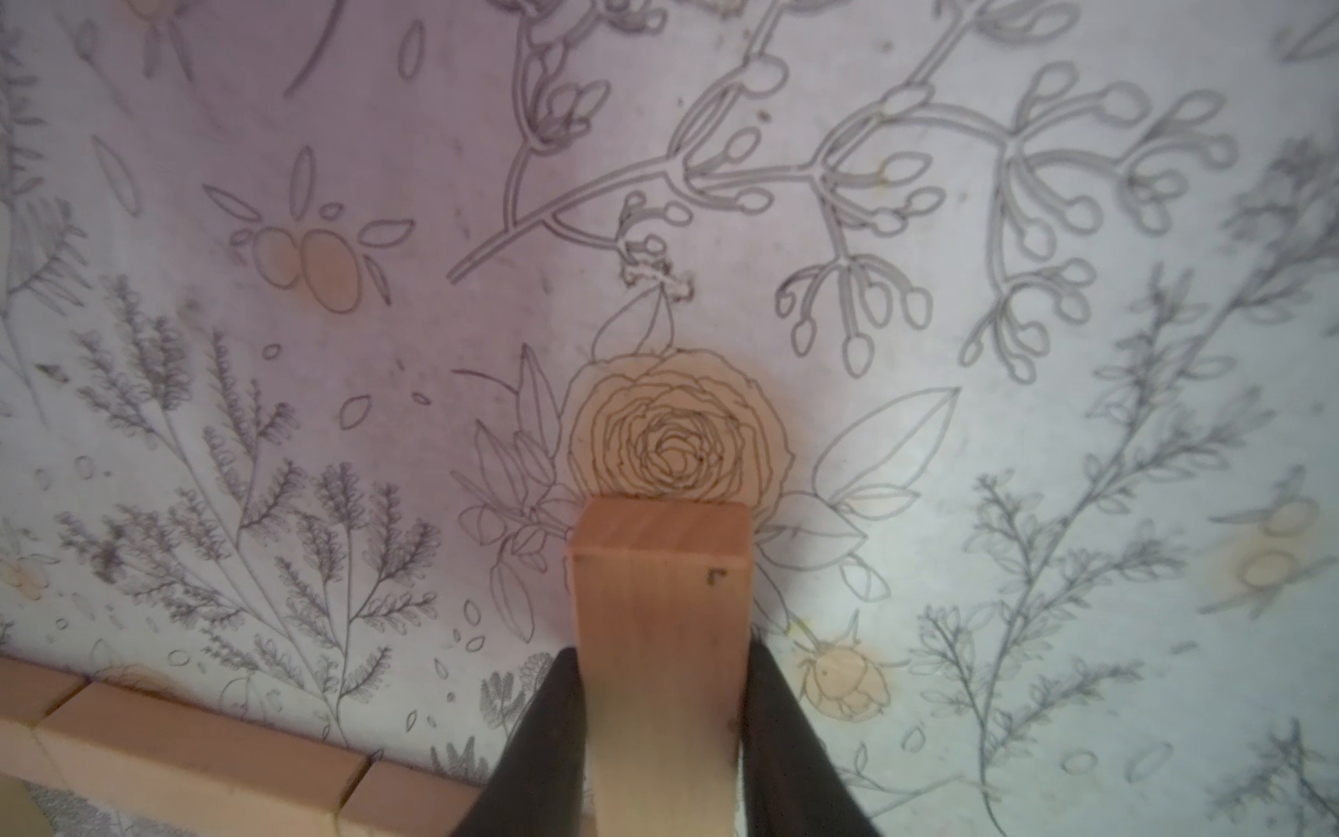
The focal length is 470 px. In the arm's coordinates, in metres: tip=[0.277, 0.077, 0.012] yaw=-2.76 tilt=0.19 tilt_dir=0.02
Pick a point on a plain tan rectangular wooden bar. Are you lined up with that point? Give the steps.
Plain tan rectangular wooden bar: at (662, 556)
Spot straight below the gripper: (664, 678)
Error right in the picture: about 0.001 m
Error up in the picture: about 0.035 m
Picture right, in the arm's axes = (cos(yaw), sin(yaw)) = (cos(-2.76), sin(-2.76)) = (-0.928, -0.372)
Picture up, in the arm's axes = (-sin(yaw), cos(yaw)) = (0.372, -0.928)
Move = error right * picture right + error up * picture up = 0.001 * (-0.928, -0.372) + 0.035 * (0.372, -0.928) = (0.012, -0.033) m
New position = tip + move = (0.277, 0.077) + (0.012, -0.033) = (0.289, 0.044) m
Distance to move = sqrt(0.012^2 + (-0.033)^2) = 0.035 m
Lined up (within 0.02 m)? 0.035 >= 0.02, so no
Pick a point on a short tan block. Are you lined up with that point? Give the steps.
Short tan block: at (202, 771)
Spot straight below the gripper: (664, 678)
Error right in the picture: about -0.123 m
Error up in the picture: about -0.049 m
Picture right, in the arm's axes = (cos(yaw), sin(yaw)) = (cos(-2.76), sin(-2.76)) = (-0.928, -0.372)
Picture up, in the arm's axes = (-sin(yaw), cos(yaw)) = (0.372, -0.928)
Move = error right * picture right + error up * picture up = -0.123 * (-0.928, -0.372) + (-0.049) * (0.372, -0.928) = (0.096, 0.091) m
New position = tip + move = (0.277, 0.077) + (0.096, 0.091) = (0.373, 0.168) m
Distance to move = sqrt(0.096^2 + 0.091^2) = 0.132 m
Lined up (within 0.02 m)? 0.132 >= 0.02, so no
